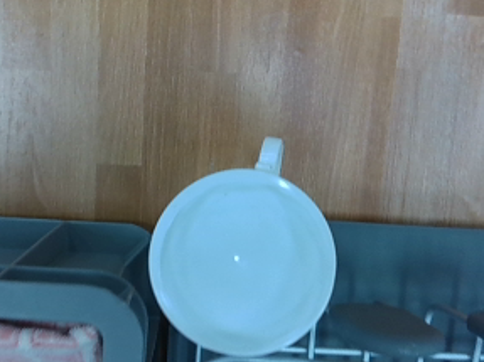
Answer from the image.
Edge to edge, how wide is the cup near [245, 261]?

7 cm.

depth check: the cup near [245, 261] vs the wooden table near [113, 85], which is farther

The wooden table.

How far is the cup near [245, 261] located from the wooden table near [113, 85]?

16 cm.

